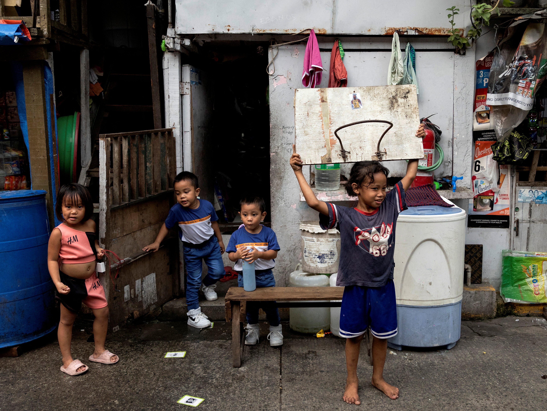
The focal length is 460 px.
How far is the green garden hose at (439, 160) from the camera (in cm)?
486.7
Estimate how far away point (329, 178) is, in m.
4.820
